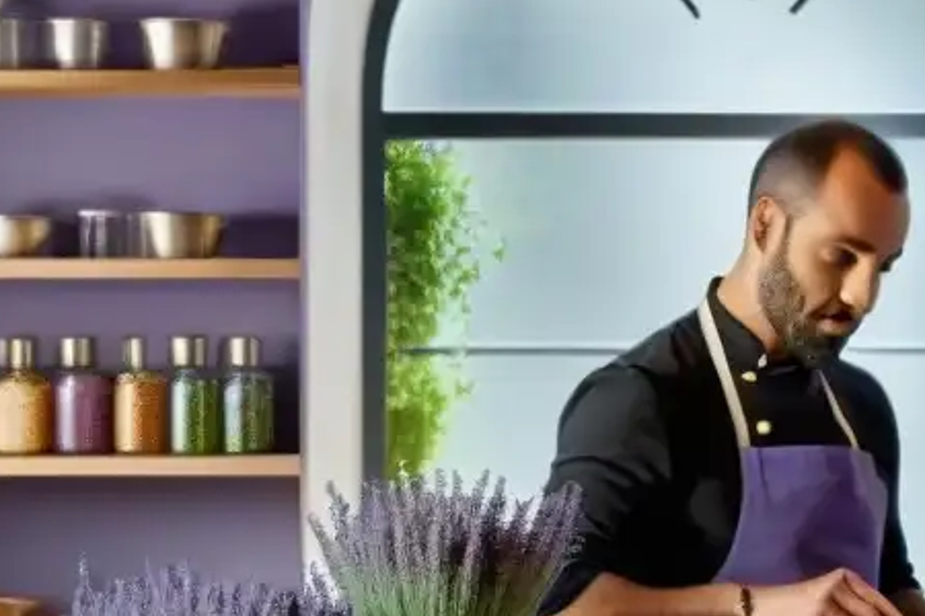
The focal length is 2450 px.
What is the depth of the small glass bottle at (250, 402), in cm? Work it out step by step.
Endpoints: (246, 335), (246, 454)
Real span ≈ 23.6 cm
Span in pixels = 454 − 335 = 119 px
Distance = focal length × real span / span in pixels = 2450 × 23.6 / 119 = 485.9 cm
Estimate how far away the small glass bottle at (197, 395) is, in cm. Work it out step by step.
Endpoints: (194, 334), (194, 456)
Real span ≈ 24.1 cm
Span in pixels = 456 − 334 = 122 px
Distance = focal length × real span / span in pixels = 2450 × 24.1 / 122 = 484.0 cm
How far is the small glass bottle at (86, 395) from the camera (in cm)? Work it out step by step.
Endpoints: (82, 335), (82, 455)
Real span ≈ 23.8 cm
Span in pixels = 455 − 335 = 120 px
Distance = focal length × real span / span in pixels = 2450 × 23.8 / 120 = 485.9 cm
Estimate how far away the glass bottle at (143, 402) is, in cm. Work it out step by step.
Endpoints: (139, 335), (138, 455)
Real span ≈ 23.6 cm
Span in pixels = √((139 − 138)² + (455 − 335)²) = 120 px
Distance = focal length × real span / span in pixels = 2450 × 23.6 / 120 = 481.8 cm
